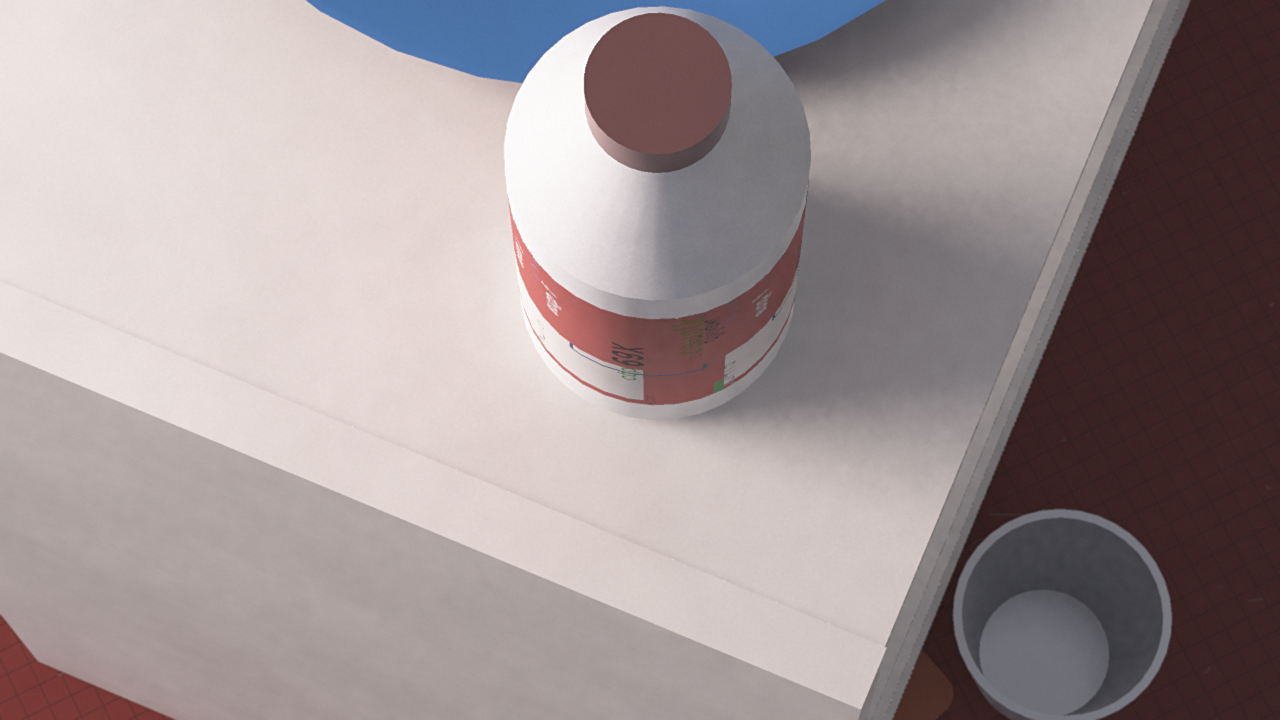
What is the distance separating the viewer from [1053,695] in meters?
1.574

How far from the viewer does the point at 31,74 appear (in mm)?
1024

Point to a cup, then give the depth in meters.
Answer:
[1061, 617], 1.581 meters

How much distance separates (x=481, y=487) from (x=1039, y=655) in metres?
0.613

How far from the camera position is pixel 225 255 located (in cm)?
101.3

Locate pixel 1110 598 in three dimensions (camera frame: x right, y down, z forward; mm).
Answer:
(172, 87, 1558)

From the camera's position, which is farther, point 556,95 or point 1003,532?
point 1003,532

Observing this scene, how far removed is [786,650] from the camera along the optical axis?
98.8 cm

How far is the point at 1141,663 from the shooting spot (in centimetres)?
152.1

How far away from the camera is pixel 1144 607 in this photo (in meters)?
1.528

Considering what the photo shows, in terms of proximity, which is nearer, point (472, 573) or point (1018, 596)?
point (472, 573)

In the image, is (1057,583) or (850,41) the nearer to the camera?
(850,41)

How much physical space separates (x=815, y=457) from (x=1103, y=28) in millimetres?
127

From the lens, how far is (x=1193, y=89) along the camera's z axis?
1635 millimetres

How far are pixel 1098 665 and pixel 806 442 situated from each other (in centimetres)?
59.8

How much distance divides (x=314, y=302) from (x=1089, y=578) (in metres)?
0.608

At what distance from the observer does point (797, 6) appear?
1009 mm

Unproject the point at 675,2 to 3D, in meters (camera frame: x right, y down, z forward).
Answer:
(0.008, -0.085, 1.013)
